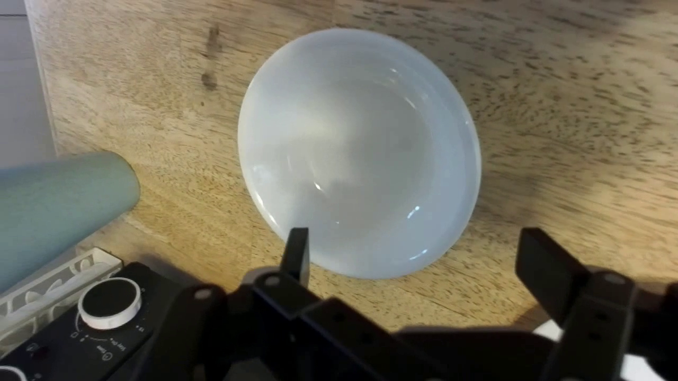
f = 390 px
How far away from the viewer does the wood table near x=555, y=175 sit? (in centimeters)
19.8 centimeters
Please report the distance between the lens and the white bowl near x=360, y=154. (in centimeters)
23.6 centimeters
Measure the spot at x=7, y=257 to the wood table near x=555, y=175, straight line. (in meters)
0.335 meters
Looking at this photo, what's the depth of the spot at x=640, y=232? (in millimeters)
192 millimeters
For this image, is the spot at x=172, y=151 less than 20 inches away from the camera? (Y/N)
Y
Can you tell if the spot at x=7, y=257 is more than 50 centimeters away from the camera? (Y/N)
N
